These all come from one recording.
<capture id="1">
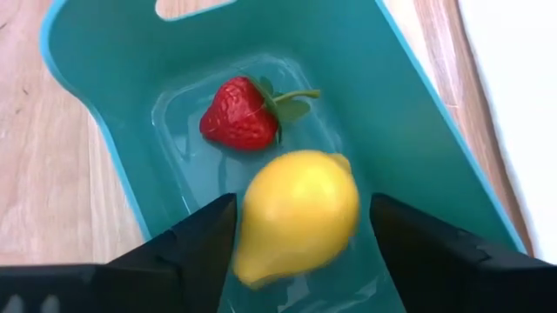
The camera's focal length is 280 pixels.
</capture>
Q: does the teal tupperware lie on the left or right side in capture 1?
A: left
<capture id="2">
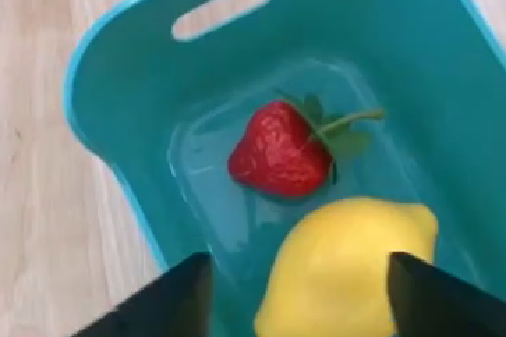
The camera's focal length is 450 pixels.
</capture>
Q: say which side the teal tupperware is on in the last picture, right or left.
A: right
